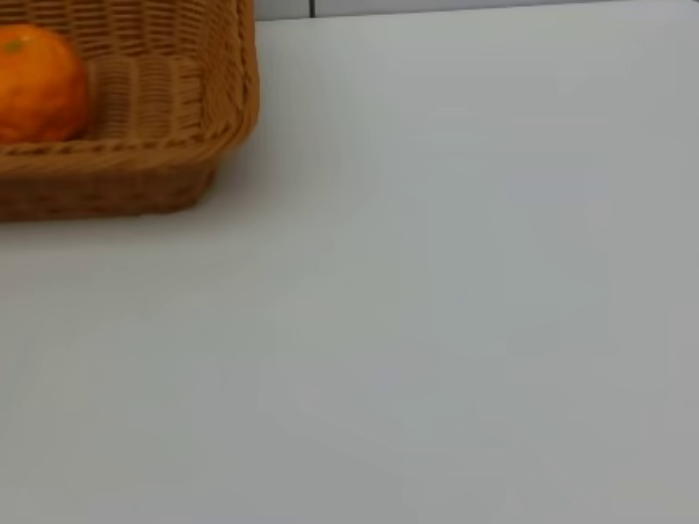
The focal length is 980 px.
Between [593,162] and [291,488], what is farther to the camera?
[593,162]

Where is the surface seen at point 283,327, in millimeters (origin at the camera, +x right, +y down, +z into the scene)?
(-33, 32, 486)

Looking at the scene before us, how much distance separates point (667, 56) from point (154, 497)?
1.414ft

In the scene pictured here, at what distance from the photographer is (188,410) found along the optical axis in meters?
0.451

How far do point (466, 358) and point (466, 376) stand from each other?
0.036 ft

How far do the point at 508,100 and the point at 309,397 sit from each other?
25.4cm

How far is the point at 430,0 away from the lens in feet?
2.219

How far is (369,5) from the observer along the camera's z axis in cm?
67.4

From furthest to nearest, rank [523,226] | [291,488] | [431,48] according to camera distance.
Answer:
[431,48] → [523,226] → [291,488]

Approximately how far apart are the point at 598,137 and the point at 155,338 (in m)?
0.286

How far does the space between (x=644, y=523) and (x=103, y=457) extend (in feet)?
0.763

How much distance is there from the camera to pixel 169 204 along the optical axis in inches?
21.07

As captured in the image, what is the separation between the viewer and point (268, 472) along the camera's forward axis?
42.9 centimetres

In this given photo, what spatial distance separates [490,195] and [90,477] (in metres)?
0.266

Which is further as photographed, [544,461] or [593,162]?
[593,162]

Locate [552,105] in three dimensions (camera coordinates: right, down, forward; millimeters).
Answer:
(123, -95, 610)

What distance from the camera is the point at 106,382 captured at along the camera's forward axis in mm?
461

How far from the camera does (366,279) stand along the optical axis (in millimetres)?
509

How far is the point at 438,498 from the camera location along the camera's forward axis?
1.381 ft

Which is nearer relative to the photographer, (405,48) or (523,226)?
(523,226)

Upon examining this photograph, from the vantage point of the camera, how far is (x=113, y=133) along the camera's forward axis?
577 mm

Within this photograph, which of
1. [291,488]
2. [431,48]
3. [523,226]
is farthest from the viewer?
[431,48]

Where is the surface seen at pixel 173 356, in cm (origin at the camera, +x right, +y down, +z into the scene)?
(-8.5, 4.6, 47.3)
